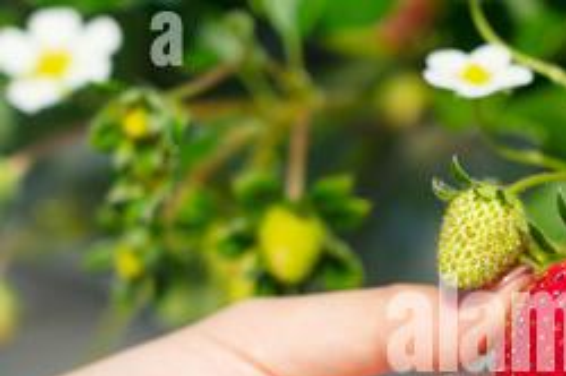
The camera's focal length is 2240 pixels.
In real life, the white strawberry flower at (x=474, y=71) is about 2.6 cm long.
